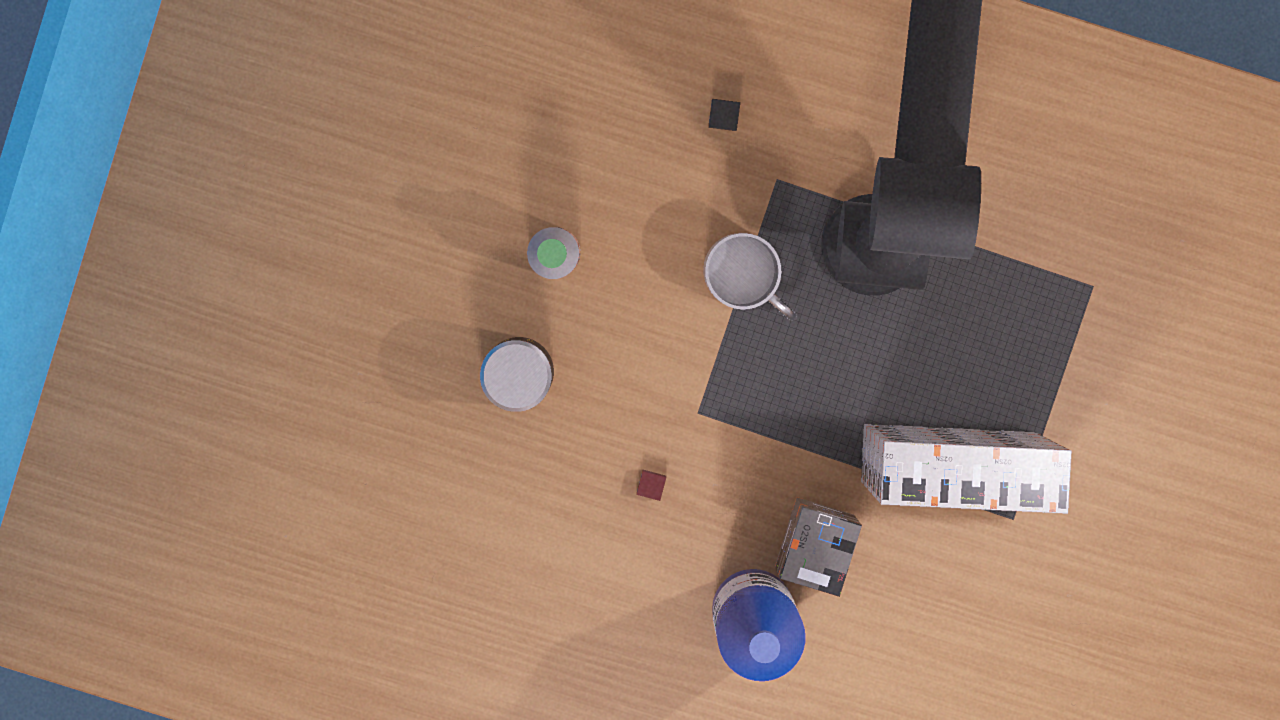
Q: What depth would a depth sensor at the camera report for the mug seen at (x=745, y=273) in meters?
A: About 3.42m
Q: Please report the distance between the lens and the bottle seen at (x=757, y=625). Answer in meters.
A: About 3.16m
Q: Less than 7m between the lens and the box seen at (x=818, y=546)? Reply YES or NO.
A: YES
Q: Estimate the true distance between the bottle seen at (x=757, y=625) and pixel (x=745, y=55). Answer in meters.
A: About 0.64m
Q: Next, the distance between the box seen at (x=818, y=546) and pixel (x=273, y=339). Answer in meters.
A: About 0.62m
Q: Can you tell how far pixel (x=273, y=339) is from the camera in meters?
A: About 3.43m
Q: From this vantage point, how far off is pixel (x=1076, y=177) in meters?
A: About 3.42m
